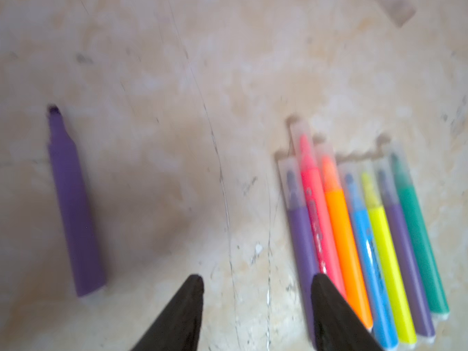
Distance from the claw tips to the orange pen located at (336, 202) is estimated at 103 millimetres.
The fingertips would draw even with the blue pen located at (384, 331) after a forward move of 32 millimetres.
Along the gripper's pointing direction, the purple pen located at (67, 172) lies ahead of the fingertips by 68 millimetres.
In the gripper's frame, the purple pen located at (67, 172) sits relative to its pointing line, up or down, at 11 millimetres up.
For alignment with the purple pen located at (67, 172), the direction of travel is left.
The alignment correction needed for the blue pen located at (384, 331) in the gripper frame is 92 millimetres right and 91 millimetres down.
